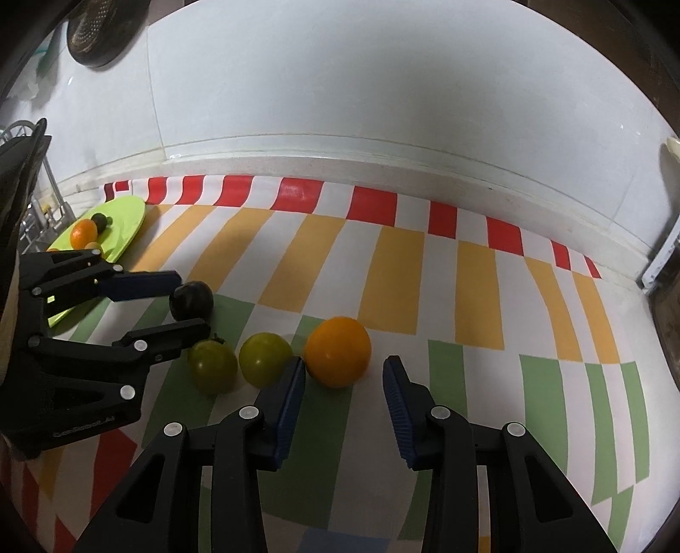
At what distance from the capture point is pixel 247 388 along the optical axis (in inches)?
4.99

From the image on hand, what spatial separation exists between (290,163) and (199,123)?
132 mm

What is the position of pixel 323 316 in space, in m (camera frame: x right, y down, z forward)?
(-0.013, 0.015, 0.160)

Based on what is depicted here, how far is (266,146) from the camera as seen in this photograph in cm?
23.5

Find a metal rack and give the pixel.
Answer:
(41, 199)

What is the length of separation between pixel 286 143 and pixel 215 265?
0.473 ft

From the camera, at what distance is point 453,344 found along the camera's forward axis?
0.150 metres

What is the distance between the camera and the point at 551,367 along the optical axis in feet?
0.445

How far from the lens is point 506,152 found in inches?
7.54

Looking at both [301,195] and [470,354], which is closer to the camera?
[470,354]

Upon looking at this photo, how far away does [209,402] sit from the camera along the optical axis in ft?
0.390

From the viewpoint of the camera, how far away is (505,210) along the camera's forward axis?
220mm

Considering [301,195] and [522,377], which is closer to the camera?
[522,377]

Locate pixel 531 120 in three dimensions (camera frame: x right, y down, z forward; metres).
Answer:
(0.176, -0.161, 0.157)

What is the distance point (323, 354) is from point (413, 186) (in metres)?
0.188

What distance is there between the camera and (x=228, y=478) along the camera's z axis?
4.7 centimetres

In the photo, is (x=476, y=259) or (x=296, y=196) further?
(x=296, y=196)

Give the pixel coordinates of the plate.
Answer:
(121, 227)

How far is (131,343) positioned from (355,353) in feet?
0.358
